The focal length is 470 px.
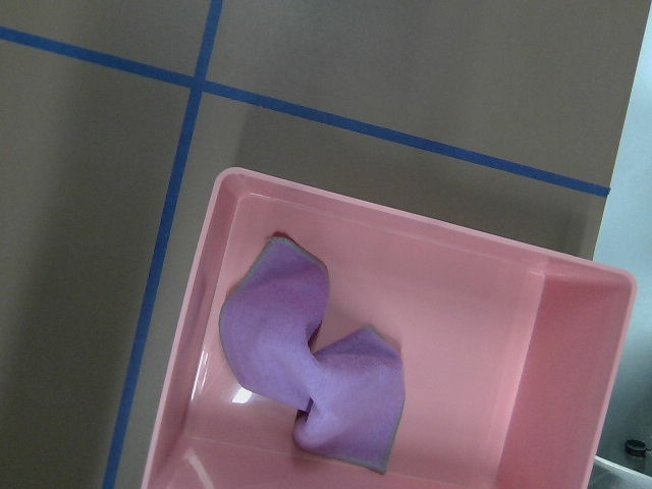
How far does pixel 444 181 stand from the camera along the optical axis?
442 mm

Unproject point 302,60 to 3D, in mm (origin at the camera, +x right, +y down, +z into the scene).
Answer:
(-22, -163, 420)

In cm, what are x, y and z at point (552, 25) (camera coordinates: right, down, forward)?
(21.6, -20.8, 45.0)

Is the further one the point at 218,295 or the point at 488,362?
the point at 488,362

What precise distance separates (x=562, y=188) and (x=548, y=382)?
18.4 cm

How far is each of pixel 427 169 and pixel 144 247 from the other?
26.4 cm

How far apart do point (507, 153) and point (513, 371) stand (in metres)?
0.209

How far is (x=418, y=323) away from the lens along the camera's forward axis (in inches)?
17.30

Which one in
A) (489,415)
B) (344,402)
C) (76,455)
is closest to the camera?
(344,402)

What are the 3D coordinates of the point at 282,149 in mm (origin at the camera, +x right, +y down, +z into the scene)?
(-40, -84, 421)

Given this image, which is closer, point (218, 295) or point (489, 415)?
point (218, 295)

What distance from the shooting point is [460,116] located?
441 mm

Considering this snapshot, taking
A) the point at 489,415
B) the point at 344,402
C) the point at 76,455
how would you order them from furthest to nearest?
1. the point at 489,415
2. the point at 76,455
3. the point at 344,402

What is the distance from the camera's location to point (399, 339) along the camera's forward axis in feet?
1.435

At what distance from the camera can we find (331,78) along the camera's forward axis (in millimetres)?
424

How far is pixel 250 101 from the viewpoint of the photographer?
16.37 inches

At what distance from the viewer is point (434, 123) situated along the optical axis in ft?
1.438

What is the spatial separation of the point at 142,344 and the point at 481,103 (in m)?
0.379

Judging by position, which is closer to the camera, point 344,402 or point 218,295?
point 344,402

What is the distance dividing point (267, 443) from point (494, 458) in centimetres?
21.9

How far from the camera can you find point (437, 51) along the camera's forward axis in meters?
0.436

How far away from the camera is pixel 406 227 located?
38.9 cm

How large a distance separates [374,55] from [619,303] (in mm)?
292
